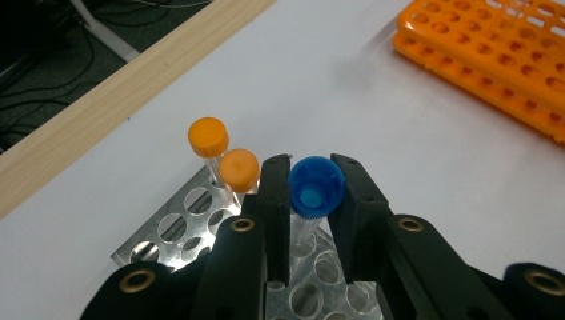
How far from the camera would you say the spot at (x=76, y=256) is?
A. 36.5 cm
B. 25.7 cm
B
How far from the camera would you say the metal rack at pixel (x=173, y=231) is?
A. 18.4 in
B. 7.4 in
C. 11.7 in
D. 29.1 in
B
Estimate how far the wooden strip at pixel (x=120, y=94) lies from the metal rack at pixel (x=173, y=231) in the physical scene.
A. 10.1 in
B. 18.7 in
A
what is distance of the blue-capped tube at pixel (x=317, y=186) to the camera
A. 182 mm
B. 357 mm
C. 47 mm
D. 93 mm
D
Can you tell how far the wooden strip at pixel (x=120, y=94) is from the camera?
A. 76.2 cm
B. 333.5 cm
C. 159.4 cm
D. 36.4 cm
D
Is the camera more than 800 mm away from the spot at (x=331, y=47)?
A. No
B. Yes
A
